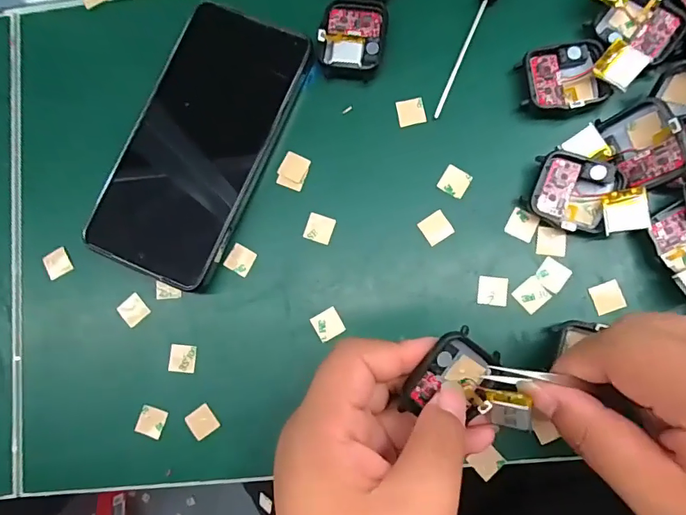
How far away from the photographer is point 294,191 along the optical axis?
26.5cm

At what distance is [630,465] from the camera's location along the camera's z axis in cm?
17.2

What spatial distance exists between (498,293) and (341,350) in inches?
4.01

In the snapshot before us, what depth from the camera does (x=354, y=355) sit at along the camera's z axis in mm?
193

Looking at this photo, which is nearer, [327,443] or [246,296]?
[327,443]

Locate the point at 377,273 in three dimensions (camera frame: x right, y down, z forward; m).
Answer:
(0.019, 0.009, 0.254)

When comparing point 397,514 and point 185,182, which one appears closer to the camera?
point 397,514

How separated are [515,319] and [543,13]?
6.92 inches

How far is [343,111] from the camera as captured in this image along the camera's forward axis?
0.269 meters

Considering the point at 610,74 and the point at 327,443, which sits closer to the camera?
the point at 327,443

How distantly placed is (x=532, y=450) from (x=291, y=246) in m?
0.169

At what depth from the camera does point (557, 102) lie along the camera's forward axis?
25.2 cm

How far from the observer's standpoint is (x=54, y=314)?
0.878 feet

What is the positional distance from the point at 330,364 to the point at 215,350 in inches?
3.58

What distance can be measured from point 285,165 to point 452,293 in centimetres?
12.1

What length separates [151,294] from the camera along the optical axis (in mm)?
264

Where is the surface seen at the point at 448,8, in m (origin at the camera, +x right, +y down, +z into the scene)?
(0.061, -0.144, 0.270)

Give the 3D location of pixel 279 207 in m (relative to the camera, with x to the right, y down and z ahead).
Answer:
(-0.037, -0.029, 0.264)

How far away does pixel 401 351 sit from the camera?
20.2cm

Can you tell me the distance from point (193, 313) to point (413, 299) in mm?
127

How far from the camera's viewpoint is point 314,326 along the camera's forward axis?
0.253 metres
